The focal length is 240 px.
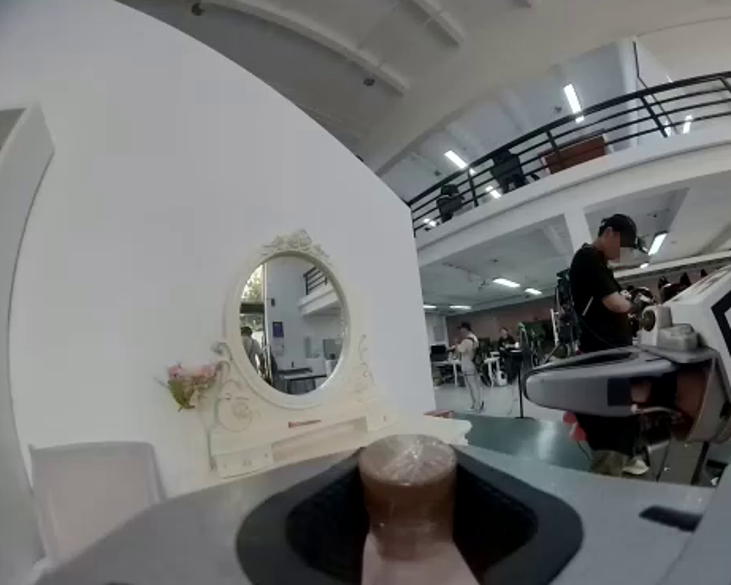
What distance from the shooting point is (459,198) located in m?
3.687

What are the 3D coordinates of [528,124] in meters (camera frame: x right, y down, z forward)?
(2.532, -2.903, 3.084)

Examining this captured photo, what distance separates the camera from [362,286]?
1.226 metres

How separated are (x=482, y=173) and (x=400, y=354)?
3496mm

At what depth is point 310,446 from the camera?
78.0 cm

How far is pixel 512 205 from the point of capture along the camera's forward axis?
8.853ft

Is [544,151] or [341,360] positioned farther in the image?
[544,151]

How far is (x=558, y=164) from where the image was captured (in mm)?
2360

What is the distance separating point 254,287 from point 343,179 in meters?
0.818

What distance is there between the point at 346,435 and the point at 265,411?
0.342 meters

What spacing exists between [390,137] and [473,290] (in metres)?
3.527

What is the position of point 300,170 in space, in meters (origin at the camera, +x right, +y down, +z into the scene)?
(-0.336, -0.623, 1.184)

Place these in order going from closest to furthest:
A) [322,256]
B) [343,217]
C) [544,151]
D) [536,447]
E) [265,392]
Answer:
[265,392] → [322,256] → [343,217] → [536,447] → [544,151]

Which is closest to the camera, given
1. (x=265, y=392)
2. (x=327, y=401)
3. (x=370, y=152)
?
(x=265, y=392)

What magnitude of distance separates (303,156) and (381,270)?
747mm

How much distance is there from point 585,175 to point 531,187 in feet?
2.212

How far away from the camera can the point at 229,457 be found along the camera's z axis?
0.624 meters

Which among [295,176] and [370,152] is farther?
[370,152]

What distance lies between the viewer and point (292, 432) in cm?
77.3

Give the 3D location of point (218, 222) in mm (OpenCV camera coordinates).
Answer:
(-576, -283, 886)

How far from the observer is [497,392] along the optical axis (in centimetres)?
358.1

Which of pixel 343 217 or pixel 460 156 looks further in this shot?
pixel 460 156

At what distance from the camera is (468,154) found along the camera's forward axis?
403.4 centimetres
